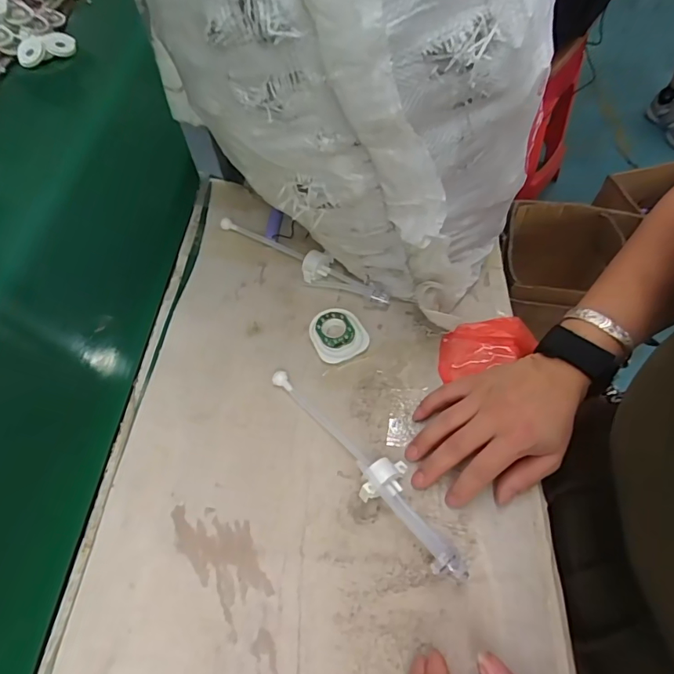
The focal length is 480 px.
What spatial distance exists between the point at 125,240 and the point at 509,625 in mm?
951

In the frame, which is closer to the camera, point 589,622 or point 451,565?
point 451,565

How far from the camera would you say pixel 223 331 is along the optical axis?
46.6 cm

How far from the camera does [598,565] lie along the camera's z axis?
14.83 inches

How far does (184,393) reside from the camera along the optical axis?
1.410ft

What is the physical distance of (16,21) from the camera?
826 mm

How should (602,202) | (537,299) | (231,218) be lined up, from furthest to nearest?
(602,202)
(537,299)
(231,218)

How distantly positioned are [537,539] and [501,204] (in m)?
0.260

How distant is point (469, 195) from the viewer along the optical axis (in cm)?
37.0

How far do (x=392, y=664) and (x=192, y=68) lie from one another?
416mm

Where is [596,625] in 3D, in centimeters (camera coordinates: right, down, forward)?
(20.2, 22.4, 37.1)

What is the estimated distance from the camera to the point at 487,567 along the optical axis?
0.334 meters

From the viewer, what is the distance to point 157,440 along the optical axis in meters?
0.401

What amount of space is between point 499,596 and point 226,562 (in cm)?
19.3

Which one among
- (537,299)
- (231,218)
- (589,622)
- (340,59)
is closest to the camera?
(340,59)

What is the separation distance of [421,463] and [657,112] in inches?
82.26

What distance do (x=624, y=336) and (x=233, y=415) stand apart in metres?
0.324

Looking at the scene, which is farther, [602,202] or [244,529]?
[602,202]

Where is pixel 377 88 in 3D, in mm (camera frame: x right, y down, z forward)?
(24, -148, 284)

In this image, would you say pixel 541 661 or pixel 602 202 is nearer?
pixel 541 661

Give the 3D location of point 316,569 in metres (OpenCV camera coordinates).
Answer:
(-0.015, 0.167, 0.343)

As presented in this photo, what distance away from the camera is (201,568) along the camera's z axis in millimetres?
348

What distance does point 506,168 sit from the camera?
1.206ft
